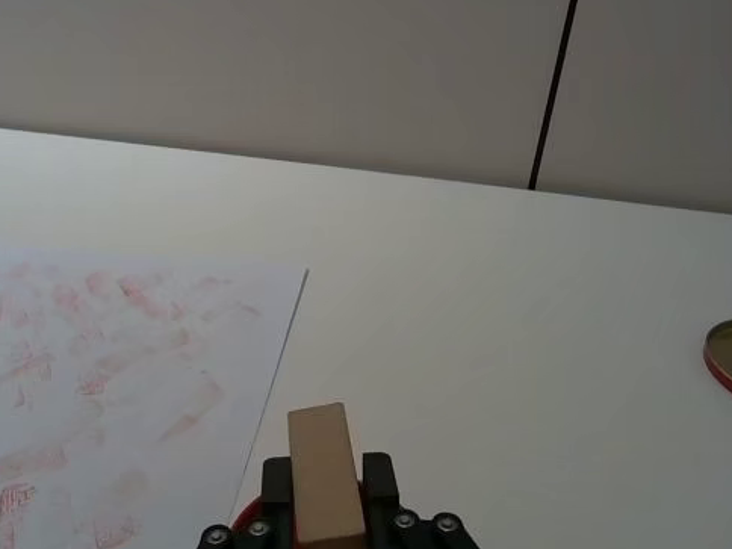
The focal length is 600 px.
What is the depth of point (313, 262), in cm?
33.7
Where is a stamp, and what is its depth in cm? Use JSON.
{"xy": [327, 465], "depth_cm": 16.1}
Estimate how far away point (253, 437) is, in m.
0.240
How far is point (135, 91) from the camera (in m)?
0.449
